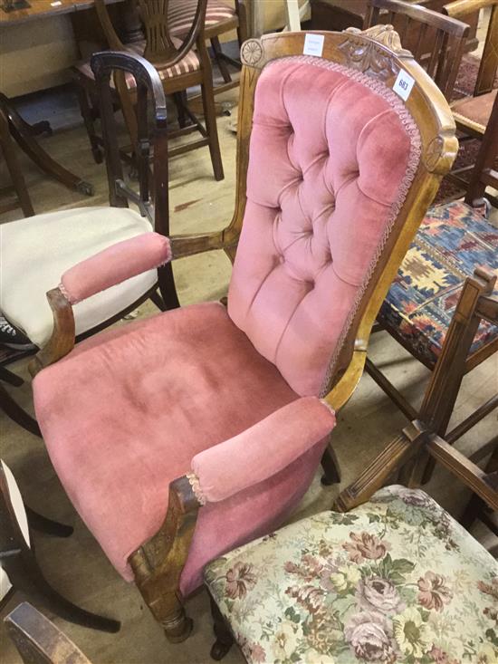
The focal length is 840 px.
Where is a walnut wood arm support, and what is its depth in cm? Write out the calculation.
Location: (168, 561)
Endpoints: (168, 639), (179, 477)
Apparent span = sqrt((179 - 168)**2 + (639 - 477)**2) = 162 px
Actual span ~ 27.7 cm
Distance = focal length * actual span / apparent span = 840 * 27.7 / 162 = 143.6 cm
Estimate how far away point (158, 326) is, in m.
1.826
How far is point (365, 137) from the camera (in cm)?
140.0
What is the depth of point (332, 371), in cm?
161.1
